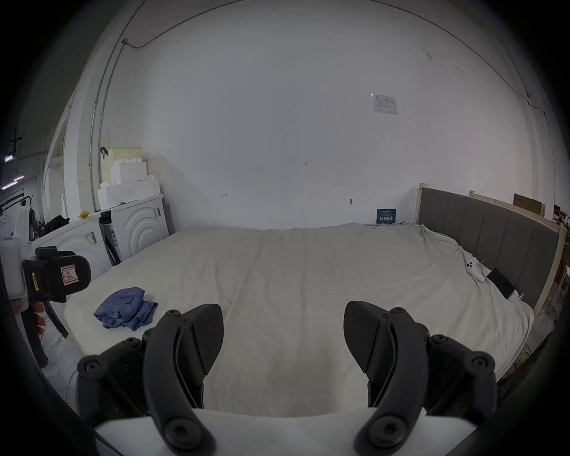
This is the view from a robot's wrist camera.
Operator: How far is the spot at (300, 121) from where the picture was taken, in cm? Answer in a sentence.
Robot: In this image, the depth of the spot at (300, 121) is roughly 106.8 cm.
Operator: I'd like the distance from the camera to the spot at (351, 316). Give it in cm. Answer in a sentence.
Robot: The camera is separated from the spot at (351, 316) by 10.1 cm.
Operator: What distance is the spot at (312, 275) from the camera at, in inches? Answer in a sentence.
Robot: Relative to the camera, the spot at (312, 275) sits at a depth of 24.3 in.
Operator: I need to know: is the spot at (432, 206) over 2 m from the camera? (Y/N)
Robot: N
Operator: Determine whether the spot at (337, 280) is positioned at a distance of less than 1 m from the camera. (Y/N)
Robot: Y
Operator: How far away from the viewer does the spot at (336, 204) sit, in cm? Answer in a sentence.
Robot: From where the picture was taken, the spot at (336, 204) is about 121.9 cm away.
